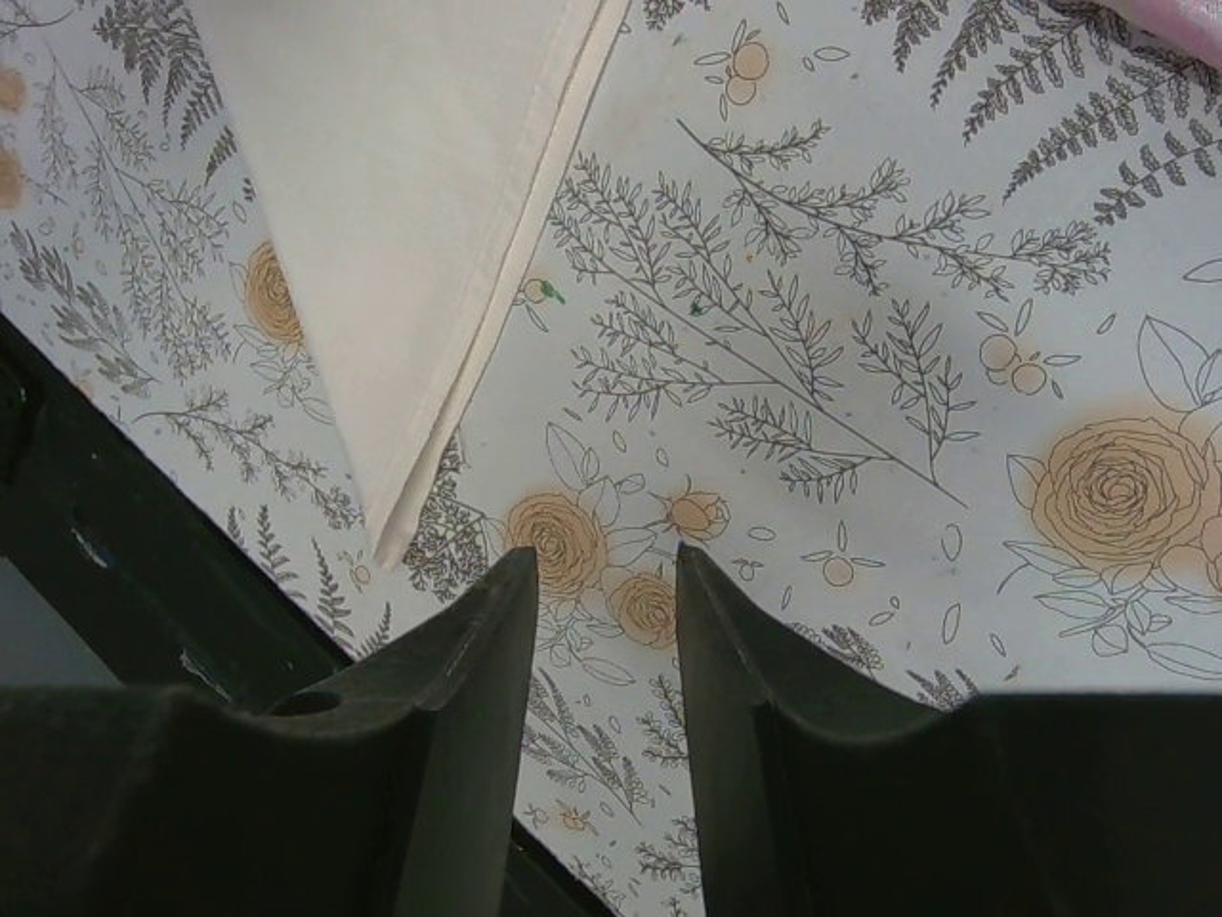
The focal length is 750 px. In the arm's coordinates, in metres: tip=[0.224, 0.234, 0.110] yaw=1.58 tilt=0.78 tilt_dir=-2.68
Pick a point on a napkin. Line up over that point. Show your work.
Napkin: at (409, 128)
Where the gripper would land: (730, 476)
Offset right in the picture ≈ -0.112 m
Offset up in the picture ≈ 0.112 m
Picture right, in the arm's axes = (cos(yaw), sin(yaw)) = (cos(1.58), sin(1.58)) = (-0.009, 1.000)
Picture up, in the arm's axes = (-sin(yaw), cos(yaw)) = (-1.000, -0.009)
Move = offset right × picture right + offset up × picture up = -0.112 × (-0.009, 1.000) + 0.112 × (-1.000, -0.009) = (-0.111, -0.113) m
New position = tip + move = (0.224, 0.234) + (-0.111, -0.113) = (0.113, 0.121) m
Length of the move = √((-0.111)² + (-0.113)²) = 0.158 m
Lined up already (within 0.02 m)? 0.158 ≥ 0.02, so no
